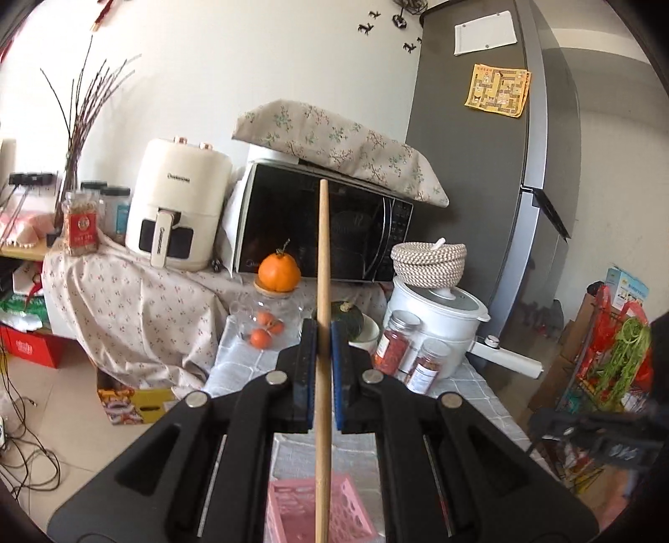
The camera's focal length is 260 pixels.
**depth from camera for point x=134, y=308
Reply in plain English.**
Point x=134, y=308 sits 44.0 cm from the camera.

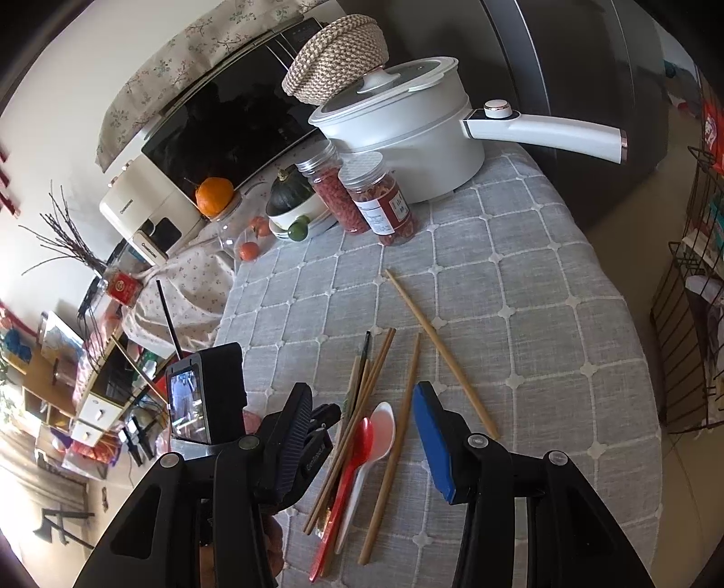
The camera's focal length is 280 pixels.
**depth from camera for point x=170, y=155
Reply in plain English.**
Point x=170, y=155 sits 39.8 cm from the camera.

